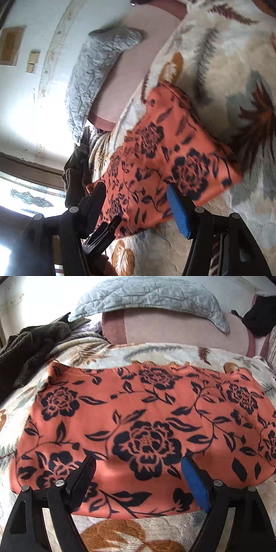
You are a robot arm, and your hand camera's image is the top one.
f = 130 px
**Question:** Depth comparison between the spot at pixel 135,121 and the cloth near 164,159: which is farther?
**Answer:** the spot at pixel 135,121

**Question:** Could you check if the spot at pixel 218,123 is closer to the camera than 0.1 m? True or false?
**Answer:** false

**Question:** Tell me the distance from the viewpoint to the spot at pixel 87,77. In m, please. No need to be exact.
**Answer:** 0.48 m

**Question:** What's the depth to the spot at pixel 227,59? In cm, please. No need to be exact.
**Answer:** 16 cm

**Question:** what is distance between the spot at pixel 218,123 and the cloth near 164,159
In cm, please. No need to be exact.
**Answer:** 11 cm

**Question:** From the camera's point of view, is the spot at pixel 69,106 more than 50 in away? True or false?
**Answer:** false

